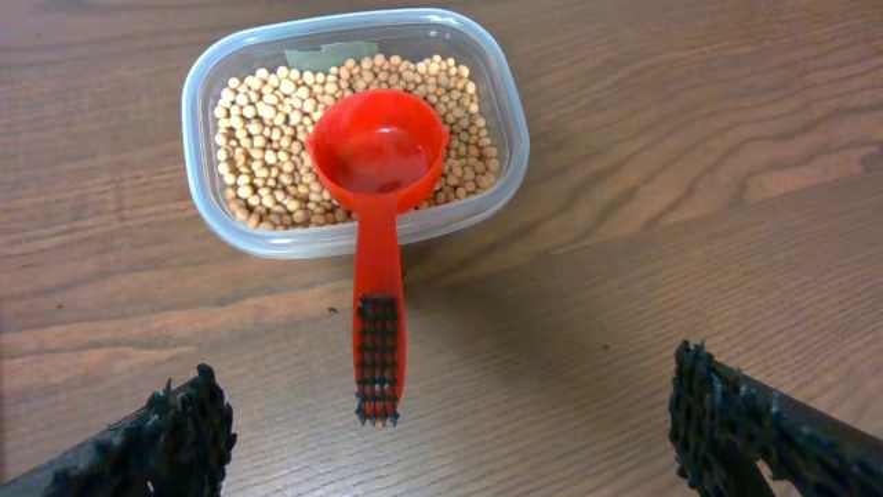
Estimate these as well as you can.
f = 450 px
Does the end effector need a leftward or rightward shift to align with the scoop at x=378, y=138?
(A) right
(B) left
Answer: B
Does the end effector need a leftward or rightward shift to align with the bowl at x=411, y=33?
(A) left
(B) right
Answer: A
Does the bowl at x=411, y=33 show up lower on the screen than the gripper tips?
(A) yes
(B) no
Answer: B
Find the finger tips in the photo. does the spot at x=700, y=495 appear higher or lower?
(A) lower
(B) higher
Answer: A
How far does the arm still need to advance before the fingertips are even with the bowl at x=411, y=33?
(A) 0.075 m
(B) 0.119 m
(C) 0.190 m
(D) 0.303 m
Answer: C
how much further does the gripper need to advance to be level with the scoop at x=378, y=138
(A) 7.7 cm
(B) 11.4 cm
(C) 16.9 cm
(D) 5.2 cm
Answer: C
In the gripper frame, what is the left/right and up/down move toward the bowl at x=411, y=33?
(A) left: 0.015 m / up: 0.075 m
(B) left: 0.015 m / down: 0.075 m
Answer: A
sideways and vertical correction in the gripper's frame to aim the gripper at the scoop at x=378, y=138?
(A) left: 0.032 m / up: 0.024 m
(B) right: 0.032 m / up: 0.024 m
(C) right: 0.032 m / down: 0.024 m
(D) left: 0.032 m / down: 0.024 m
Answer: A
